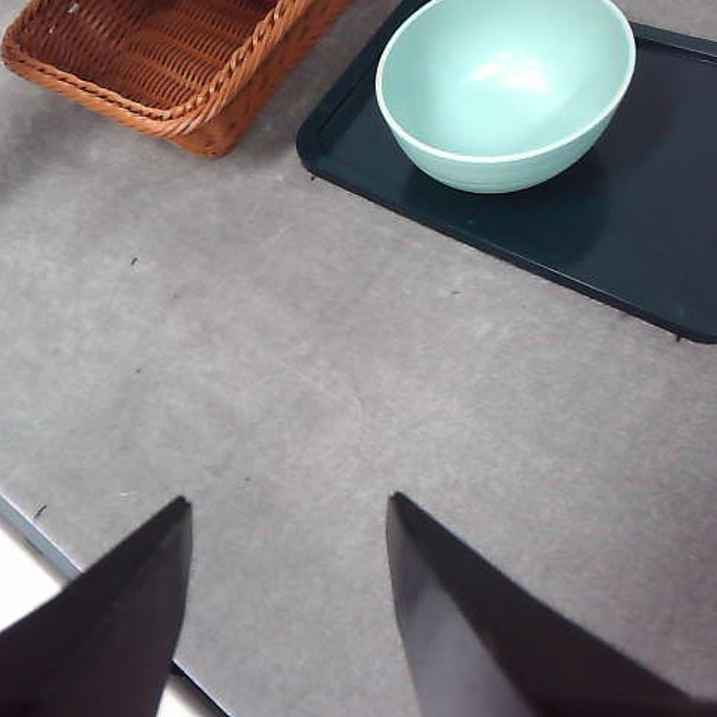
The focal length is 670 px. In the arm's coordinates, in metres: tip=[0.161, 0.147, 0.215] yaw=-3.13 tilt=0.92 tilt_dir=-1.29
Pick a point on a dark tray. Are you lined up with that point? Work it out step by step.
Dark tray: at (641, 229)
Spot straight below the gripper: (433, 639)
Gap right in the picture ≈ 0.119 m
Gap up in the picture ≈ 0.183 m
Picture right, in the arm's axes = (cos(yaw), sin(yaw)) = (cos(-3.13), sin(-3.13)) = (-1.000, -0.012)
Picture up, in the arm's axes = (-sin(yaw), cos(yaw)) = (0.012, -1.000)
Move = gap right * picture right + gap up * picture up = 0.119 * (-1.000, -0.012) + 0.183 * (0.012, -1.000) = (-0.117, -0.184) m
Goal = tip + move = (0.161, 0.147) + (-0.117, -0.184) = (0.044, -0.037) m
Length of the move = sqrt((-0.117)^2 + (-0.184)^2) = 0.218 m
Lined up (within 0.02 m)? 0.218 >= 0.02, so no
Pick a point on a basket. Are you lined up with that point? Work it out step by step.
Basket: at (181, 69)
Spot straight below the gripper: (433, 639)
Gap right in the picture ≈ -0.133 m
Gap up in the picture ≈ 0.367 m
Picture right, in the arm's axes = (cos(yaw), sin(yaw)) = (cos(-3.13), sin(-3.13)) = (-1.000, -0.012)
Picture up, in the arm's axes = (-sin(yaw), cos(yaw)) = (0.012, -1.000)
Move = gap right * picture right + gap up * picture up = -0.133 * (-1.000, -0.012) + 0.367 * (0.012, -1.000) = (0.137, -0.365) m
Goal = tip + move = (0.161, 0.147) + (0.137, -0.365) = (0.298, -0.218) m
Length of the move = sqrt(0.137^2 + (-0.365)^2) = 0.390 m
Lined up (within 0.02 m)? 0.390 >= 0.02, so no
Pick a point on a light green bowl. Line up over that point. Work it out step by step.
Light green bowl: at (499, 89)
Spot straight below the gripper: (433, 639)
Gap right in the picture ≈ 0.067 m
Gap up in the picture ≈ 0.284 m
Picture right, in the arm's axes = (cos(yaw), sin(yaw)) = (cos(-3.13), sin(-3.13)) = (-1.000, -0.012)
Picture up, in the arm's axes = (-sin(yaw), cos(yaw)) = (0.012, -1.000)
Move = gap right * picture right + gap up * picture up = 0.067 * (-1.000, -0.012) + 0.284 * (0.012, -1.000) = (-0.064, -0.285) m
Goal = tip + move = (0.161, 0.147) + (-0.064, -0.285) = (0.097, -0.138) m
Length of the move = sqrt((-0.064)^2 + (-0.285)^2) = 0.292 m
Lined up already (within 0.02 m)? 0.292 >= 0.02, so no
